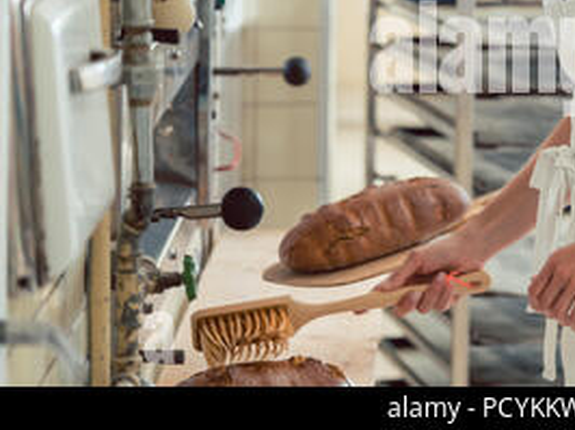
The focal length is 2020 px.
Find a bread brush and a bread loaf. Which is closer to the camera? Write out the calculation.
Bread brush: at (288, 318), depth ~ 236.9 cm
Bread loaf: at (372, 223), depth ~ 266.7 cm
Compare the depths: 236.9 < 266.7
Closer: bread brush
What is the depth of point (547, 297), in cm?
219.1
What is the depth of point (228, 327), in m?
2.344
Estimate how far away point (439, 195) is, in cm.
279.7
